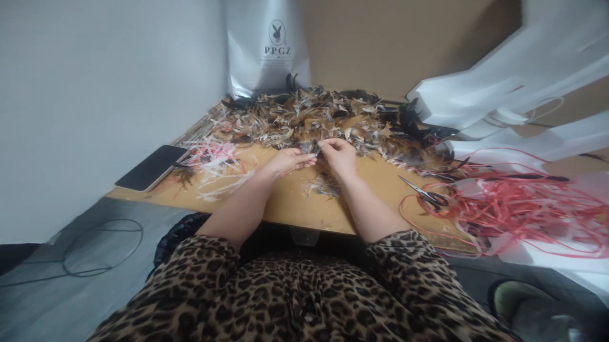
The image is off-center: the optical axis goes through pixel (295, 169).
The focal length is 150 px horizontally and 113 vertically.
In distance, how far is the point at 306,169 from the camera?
0.415m

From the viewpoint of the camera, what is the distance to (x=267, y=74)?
0.480m

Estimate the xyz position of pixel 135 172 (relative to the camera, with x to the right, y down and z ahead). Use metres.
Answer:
(-0.358, 0.008, 0.337)

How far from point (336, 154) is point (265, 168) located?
0.148m

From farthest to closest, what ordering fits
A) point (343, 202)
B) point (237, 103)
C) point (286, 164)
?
1. point (237, 103)
2. point (343, 202)
3. point (286, 164)

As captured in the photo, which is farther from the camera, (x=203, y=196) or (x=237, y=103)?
(x=237, y=103)

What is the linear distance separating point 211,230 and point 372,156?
0.468 meters

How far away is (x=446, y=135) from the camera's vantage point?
0.553 m

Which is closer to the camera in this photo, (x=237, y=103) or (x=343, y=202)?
(x=343, y=202)

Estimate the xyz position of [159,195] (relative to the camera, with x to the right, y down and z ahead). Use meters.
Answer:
(-0.302, 0.078, 0.333)

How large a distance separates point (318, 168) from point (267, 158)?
0.149 metres

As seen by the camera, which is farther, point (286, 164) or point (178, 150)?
point (178, 150)

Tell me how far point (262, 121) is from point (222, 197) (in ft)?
0.994

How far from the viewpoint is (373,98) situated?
2.124ft

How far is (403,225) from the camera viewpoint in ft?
0.872

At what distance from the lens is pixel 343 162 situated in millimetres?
303

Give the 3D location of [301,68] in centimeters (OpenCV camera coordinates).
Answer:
(2.0, -46.4, 51.8)

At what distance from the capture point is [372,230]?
0.275 meters

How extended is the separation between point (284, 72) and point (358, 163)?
1.507ft

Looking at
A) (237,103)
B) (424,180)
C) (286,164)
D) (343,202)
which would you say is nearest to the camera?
(286,164)

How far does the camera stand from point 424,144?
0.493m

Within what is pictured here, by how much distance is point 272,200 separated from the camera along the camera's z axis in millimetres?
351

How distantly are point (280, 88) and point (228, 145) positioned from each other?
1.135ft
